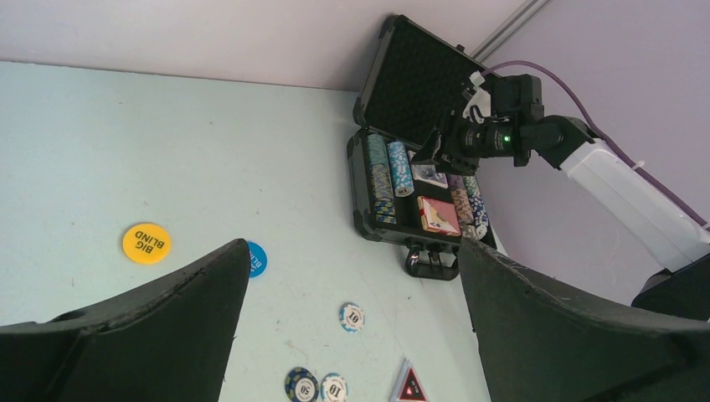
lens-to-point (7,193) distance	37 cm
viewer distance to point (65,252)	38 cm
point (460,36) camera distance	80 cm
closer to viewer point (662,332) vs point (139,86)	point (662,332)
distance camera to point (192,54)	54 cm
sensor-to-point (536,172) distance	83 cm
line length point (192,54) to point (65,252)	33 cm
